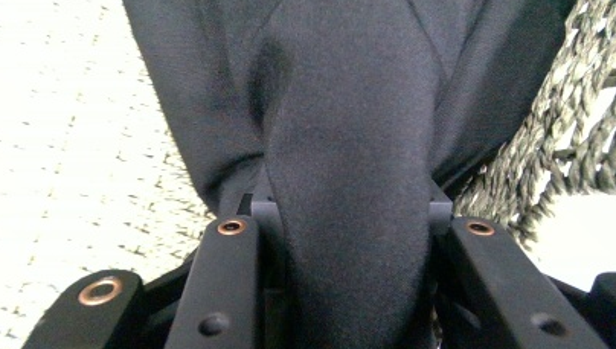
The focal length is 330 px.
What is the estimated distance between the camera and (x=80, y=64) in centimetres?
15.7

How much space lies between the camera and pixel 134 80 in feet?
0.516

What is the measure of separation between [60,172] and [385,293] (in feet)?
0.547

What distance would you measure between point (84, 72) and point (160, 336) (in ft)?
0.474

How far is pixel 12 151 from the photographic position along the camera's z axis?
16.2 cm

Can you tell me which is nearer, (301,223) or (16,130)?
(301,223)

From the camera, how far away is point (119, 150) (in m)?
0.161

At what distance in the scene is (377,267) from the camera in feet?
0.239

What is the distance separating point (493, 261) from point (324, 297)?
36 mm

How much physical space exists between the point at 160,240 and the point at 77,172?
5.2cm

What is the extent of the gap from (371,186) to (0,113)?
7.26 inches

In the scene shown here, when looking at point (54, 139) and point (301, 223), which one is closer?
point (301, 223)

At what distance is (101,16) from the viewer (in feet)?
0.506

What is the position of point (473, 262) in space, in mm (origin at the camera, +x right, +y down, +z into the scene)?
(32, 17, 63)

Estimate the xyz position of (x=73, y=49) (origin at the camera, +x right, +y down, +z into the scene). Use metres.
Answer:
(-0.109, -0.058, 0.156)

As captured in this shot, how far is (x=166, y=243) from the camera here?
0.165 m

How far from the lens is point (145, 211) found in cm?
16.4

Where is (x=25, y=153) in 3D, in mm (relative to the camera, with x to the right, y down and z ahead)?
(-137, -10, 162)

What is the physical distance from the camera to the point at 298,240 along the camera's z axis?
0.076 meters

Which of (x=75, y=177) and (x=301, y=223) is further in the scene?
(x=75, y=177)

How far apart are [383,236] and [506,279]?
25mm
